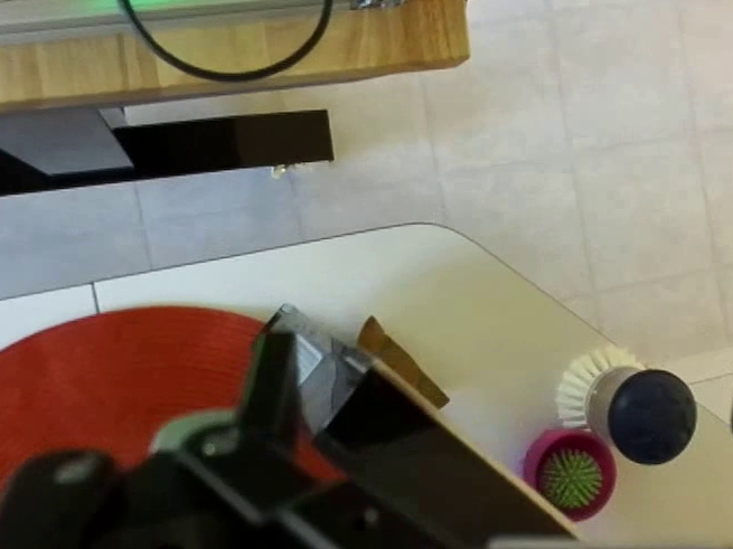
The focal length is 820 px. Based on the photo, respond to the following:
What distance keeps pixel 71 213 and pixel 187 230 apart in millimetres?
171

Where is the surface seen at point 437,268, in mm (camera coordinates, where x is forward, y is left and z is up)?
(550, -47, 4)

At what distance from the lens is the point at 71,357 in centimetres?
50.8

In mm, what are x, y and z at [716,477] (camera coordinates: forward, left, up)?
(590, -252, -147)

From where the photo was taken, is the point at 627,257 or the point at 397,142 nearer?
the point at 397,142

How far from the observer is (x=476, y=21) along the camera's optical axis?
136.9cm

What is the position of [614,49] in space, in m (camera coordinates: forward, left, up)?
(1.430, -0.433, 0.392)

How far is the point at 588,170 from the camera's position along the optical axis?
1422 mm

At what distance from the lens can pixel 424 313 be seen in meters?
0.549

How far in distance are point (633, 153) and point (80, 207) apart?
0.930 meters

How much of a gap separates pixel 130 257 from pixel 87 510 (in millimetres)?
1190

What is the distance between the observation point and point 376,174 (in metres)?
1.332

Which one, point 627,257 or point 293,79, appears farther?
point 627,257

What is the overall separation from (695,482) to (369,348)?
26.0 cm

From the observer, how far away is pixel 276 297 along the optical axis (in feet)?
1.741

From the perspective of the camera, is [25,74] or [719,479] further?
[719,479]

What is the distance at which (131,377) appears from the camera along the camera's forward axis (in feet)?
1.689

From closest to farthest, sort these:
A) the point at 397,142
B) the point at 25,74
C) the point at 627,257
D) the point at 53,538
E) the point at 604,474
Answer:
the point at 53,538
the point at 25,74
the point at 604,474
the point at 397,142
the point at 627,257

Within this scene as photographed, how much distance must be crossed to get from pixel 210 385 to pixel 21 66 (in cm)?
22.5

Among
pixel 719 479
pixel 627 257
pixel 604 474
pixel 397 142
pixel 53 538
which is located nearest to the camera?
pixel 53 538

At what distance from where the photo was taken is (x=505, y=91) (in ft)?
4.537

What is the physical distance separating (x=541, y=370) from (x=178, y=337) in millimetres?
244

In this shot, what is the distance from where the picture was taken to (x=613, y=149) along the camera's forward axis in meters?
1.432
